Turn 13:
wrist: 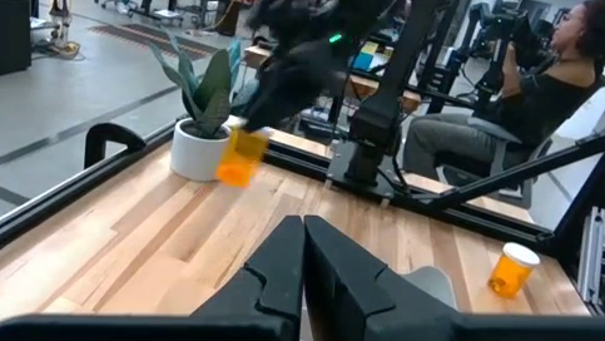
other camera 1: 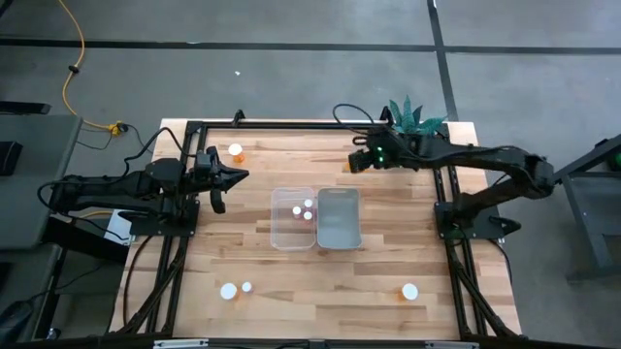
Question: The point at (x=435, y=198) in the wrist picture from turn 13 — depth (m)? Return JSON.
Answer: {"value_m": 0.753}

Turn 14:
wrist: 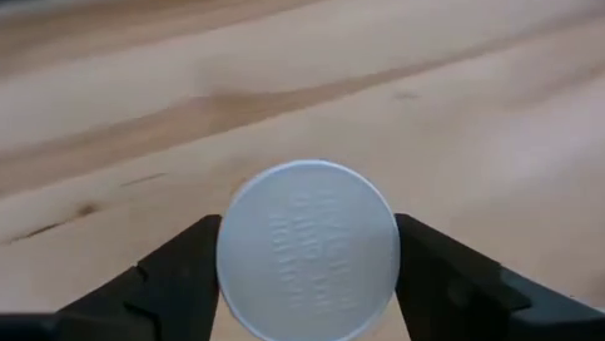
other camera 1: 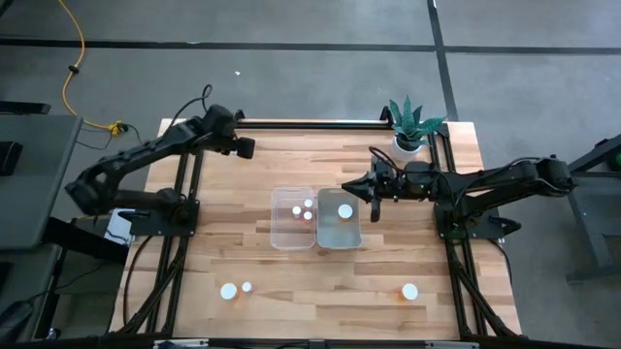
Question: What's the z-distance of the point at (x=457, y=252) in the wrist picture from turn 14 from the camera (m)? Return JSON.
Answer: {"value_m": 0.084}

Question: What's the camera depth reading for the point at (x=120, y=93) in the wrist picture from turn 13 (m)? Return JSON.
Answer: {"value_m": 3.255}

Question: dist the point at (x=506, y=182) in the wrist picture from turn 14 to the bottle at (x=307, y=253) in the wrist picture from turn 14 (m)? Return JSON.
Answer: {"value_m": 0.233}

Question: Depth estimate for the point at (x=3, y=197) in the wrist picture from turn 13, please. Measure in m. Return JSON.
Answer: {"value_m": 1.778}

